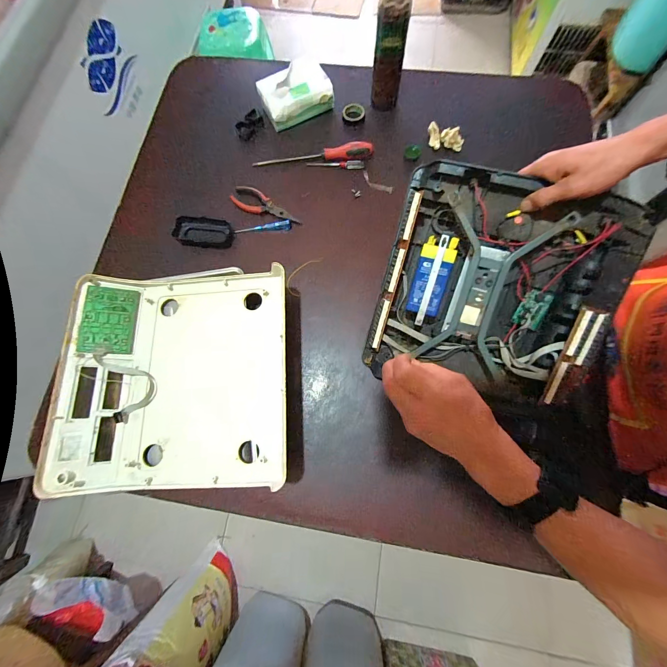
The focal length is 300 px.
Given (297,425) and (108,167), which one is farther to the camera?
(108,167)

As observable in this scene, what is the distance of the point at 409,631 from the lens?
1.03 metres

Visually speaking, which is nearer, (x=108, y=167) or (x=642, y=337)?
(x=642, y=337)

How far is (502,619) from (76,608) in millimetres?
1378

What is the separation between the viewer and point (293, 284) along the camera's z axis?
565 mm

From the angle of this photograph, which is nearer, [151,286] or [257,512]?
[257,512]

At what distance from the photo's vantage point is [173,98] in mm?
701

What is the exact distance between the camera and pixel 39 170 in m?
1.09

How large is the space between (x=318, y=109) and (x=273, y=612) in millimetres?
1472

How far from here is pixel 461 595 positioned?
3.687 feet

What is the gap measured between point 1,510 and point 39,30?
72.68 inches

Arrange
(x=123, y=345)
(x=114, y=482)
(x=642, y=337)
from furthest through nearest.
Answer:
(x=123, y=345)
(x=114, y=482)
(x=642, y=337)

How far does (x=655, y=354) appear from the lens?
1.228 feet

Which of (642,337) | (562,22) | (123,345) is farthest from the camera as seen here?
(562,22)

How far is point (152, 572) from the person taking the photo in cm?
122.9

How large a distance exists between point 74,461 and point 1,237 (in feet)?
3.75

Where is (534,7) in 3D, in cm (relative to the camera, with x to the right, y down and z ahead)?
(92.7, -150.1, 138.6)

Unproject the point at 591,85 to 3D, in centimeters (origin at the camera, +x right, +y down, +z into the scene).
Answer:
(116.8, -112.5, 136.3)

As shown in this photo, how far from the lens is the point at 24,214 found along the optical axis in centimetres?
110.7

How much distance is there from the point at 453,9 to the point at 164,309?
2.34m

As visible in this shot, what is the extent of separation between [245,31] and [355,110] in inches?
40.65

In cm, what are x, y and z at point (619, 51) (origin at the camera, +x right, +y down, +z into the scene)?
(107.8, -106.5, 113.5)

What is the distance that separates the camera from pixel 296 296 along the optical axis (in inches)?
21.97
